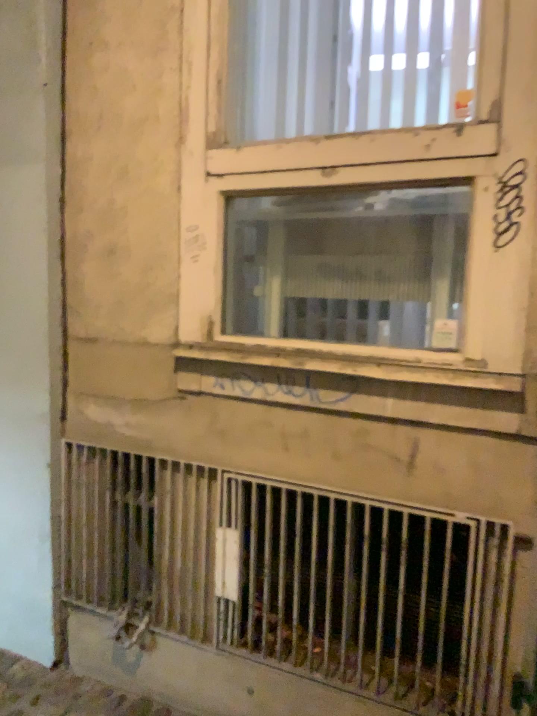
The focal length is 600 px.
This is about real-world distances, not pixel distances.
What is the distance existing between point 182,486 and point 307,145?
1.14 meters

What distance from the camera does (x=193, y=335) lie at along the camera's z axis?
6.23 feet

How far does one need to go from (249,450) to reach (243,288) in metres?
0.66

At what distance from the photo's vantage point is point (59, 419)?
221cm

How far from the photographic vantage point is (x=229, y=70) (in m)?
1.81

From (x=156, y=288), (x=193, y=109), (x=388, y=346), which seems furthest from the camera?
(x=156, y=288)

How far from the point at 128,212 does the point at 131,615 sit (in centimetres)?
140

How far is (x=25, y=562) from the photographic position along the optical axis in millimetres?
2348

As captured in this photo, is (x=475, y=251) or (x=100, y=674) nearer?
(x=475, y=251)

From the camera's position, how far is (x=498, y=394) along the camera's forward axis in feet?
4.86

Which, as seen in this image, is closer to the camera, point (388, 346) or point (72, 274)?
point (388, 346)

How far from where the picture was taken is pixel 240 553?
1.89m

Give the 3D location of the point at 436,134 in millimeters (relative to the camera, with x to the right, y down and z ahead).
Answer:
(426, -544, 1515)

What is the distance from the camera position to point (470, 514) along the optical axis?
1.55 m

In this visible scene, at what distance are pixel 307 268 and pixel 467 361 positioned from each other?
0.63m

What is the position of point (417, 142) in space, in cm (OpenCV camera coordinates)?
(38, -53, 153)

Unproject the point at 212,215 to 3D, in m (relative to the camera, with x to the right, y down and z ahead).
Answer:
(-0.17, -0.42, 1.85)

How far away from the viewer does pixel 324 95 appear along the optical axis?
1930 millimetres

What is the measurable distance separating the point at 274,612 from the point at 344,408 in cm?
77

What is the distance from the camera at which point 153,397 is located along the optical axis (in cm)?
201

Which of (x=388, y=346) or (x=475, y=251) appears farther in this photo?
(x=388, y=346)

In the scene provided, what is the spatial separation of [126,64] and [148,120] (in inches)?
8.2

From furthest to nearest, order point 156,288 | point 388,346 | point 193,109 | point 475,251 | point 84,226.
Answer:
point 84,226 > point 156,288 > point 193,109 > point 388,346 > point 475,251
